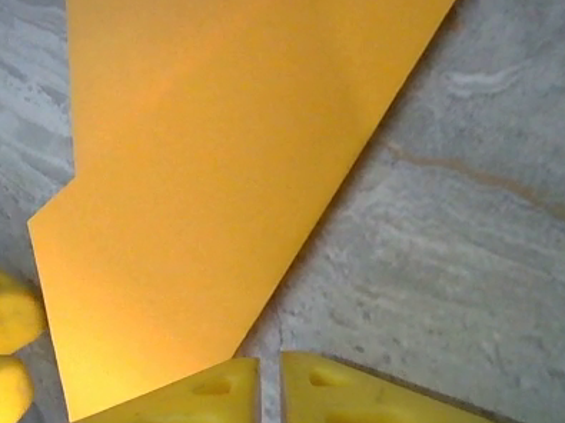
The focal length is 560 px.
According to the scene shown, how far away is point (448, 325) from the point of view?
0.262 feet

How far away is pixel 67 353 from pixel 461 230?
91 millimetres

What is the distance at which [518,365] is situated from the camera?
7.4 centimetres

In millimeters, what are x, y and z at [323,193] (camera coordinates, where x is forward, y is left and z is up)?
(82, -6, 3)

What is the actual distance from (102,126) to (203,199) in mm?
41

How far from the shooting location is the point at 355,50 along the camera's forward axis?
0.068 metres

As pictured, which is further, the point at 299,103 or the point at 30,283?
the point at 30,283

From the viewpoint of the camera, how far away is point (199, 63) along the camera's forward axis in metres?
0.082

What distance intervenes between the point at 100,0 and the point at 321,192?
6.1 cm

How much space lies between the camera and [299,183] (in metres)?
0.081

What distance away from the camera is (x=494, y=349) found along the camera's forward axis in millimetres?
76

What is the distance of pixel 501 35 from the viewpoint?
0.063 metres

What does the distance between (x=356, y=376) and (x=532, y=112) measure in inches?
1.73

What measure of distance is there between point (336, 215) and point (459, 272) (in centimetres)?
2.1

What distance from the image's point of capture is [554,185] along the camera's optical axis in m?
0.065

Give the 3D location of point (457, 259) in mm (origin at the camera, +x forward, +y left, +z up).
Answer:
(76, -23, -6)

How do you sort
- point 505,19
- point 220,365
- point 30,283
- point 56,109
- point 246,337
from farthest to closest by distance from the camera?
point 30,283 → point 56,109 → point 246,337 → point 220,365 → point 505,19

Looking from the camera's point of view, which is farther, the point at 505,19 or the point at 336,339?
the point at 336,339

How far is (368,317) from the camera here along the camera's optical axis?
0.089 m

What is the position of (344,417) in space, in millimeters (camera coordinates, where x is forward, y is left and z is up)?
(73, -8, -26)

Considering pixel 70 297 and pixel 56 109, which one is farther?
pixel 56 109

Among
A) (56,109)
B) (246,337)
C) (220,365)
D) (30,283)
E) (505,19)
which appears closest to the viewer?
(505,19)

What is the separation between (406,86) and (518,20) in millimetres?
16
